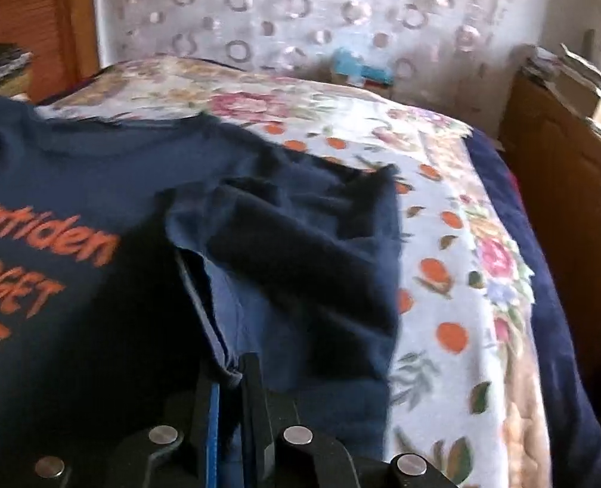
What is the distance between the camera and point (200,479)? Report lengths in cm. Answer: 6.0 centimetres.
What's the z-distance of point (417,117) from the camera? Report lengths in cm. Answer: 114.9 centimetres.
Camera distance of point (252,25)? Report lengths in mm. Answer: 1709 millimetres.
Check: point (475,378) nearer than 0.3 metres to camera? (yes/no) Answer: Yes.
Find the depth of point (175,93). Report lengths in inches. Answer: 40.0 inches.
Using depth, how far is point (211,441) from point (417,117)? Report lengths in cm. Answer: 124.8 centimetres.
